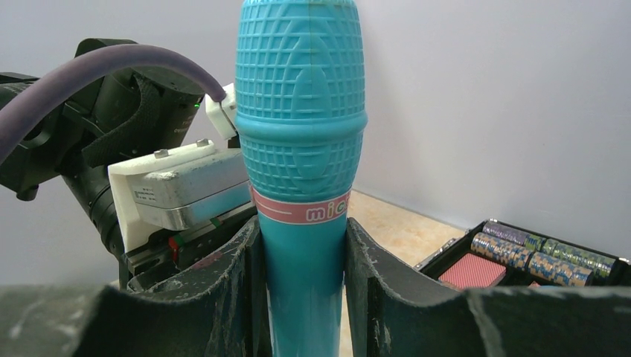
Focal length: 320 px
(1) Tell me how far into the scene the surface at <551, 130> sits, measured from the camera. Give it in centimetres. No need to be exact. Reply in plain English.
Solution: I'd estimate 49cm.
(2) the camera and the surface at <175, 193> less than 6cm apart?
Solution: nope
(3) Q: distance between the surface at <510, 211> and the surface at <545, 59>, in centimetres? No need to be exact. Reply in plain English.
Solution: Looks like 26cm.
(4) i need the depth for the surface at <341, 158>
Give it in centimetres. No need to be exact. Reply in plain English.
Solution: Depth: 10cm.
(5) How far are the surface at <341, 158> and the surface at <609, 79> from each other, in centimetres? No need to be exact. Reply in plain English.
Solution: roughly 50cm
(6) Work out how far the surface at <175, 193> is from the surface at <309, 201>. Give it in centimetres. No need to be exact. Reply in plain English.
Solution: I get 6cm.
